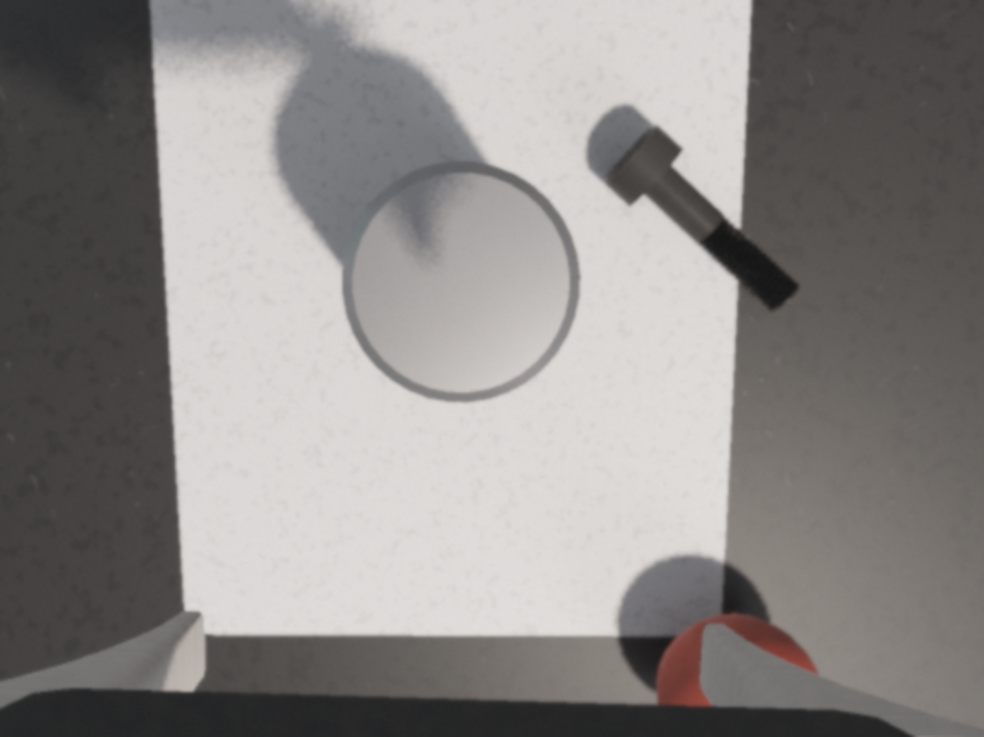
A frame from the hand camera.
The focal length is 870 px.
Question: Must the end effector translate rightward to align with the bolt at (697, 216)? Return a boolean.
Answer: true

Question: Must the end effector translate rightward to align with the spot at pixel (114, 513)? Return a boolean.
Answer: false

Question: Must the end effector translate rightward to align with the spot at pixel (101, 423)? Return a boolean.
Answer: false

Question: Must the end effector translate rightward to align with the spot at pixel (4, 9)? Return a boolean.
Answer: false

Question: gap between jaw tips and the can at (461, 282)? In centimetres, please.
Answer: Close to 14.4 centimetres.

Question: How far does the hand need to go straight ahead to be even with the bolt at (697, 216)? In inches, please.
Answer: 8.5 inches in the pointing direction.

